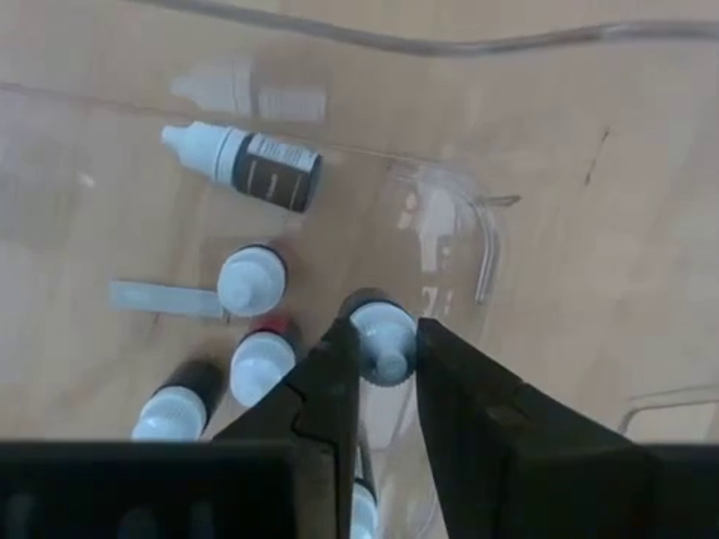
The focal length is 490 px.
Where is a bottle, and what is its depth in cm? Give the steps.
Position in the image: (267, 166)
Edge pixels: (230, 185), (247, 132)
Size in pixels = √((247 - 230)² + (185 - 132)²) = 56 px
True size ≈ 1.6 cm
Distance from the camera = focal length × true size / size in pixels = 490 × 1.6 / 56 = 14.0 cm
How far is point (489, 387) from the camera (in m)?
0.073
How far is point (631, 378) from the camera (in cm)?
16.6
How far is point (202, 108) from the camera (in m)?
0.155
